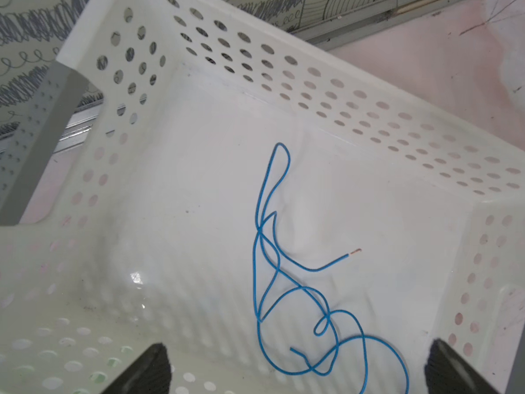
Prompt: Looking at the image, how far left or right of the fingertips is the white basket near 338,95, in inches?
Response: right by 1.0 inches

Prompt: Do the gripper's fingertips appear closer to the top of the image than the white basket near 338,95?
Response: no

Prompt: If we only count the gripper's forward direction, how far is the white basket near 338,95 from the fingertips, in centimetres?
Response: roughly 13.0 centimetres

